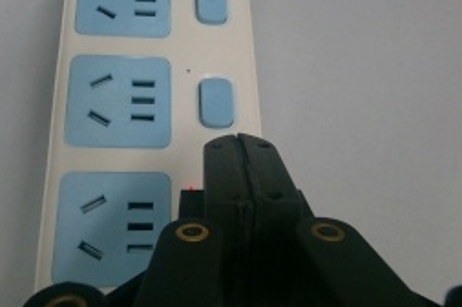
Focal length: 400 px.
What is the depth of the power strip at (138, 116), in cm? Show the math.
Physical span ≈ 7.0 cm
Opposite edges: (52, 108), (260, 129)
Apparent span = √((260 − 52)² + (129 − 108)²) = 209 px
Depth = focal length × physical span ÷ apparent span = 400 × 7.0 ÷ 209 = 13.4 cm
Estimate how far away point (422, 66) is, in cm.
19.2
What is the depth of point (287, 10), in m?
0.193
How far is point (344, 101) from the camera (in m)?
0.179
